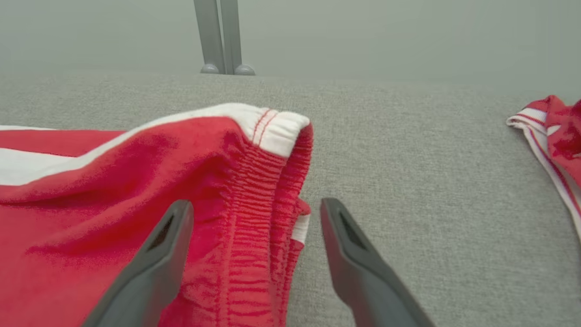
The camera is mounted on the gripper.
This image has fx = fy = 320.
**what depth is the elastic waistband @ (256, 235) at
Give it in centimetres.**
12 centimetres.

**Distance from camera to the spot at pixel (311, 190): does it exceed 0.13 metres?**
yes

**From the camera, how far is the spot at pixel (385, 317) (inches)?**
Approximately 3 inches.

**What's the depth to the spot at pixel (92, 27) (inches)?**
Somewhere near 24 inches.

